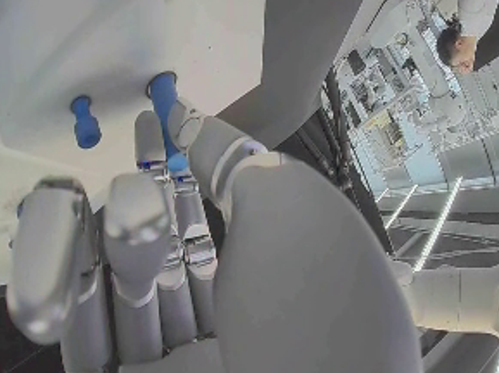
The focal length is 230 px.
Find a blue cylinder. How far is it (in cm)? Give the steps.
Pixel: (87, 128)
Edges: (79, 97), (91, 148)
Size in the image = sqrt((91 - 79)^2 + (148 - 97)^2) = 52 px
Physical size ≈ 2.3 cm
Depth = focal length * physical size / size in the image = 230 * 2.3 / 52 = 10.2 cm
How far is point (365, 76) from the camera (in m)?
2.756
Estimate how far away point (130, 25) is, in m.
0.090
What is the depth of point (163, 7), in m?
0.095
